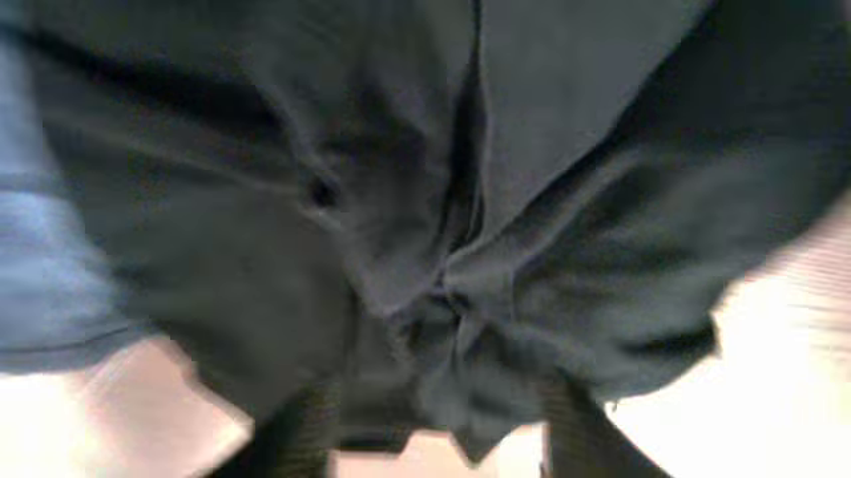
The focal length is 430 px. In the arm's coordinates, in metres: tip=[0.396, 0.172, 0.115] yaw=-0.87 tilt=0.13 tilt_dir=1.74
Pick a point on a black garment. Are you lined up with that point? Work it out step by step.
Black garment: pixel (439, 199)
Where the gripper would land: (441, 280)
Offset right in the image ≈ -0.001 m
Offset up in the image ≈ 0.028 m
Image right, in the arm's axes = (cos(yaw), sin(yaw)) = (cos(-0.87), sin(-0.87)) = (0.645, -0.764)
Image up, in the arm's axes = (-sin(yaw), cos(yaw)) = (0.764, 0.645)
Move = offset right × image right + offset up × image up = -0.001 × (0.645, -0.764) + 0.028 × (0.764, 0.645) = (0.021, 0.019) m
Goal = tip + move = (0.396, 0.172) + (0.021, 0.019) = (0.417, 0.191) m
Distance to move = √(0.021² + 0.019²) = 0.028 m
Lined up (within 0.02 m)? 0.028 ≥ 0.02, so no
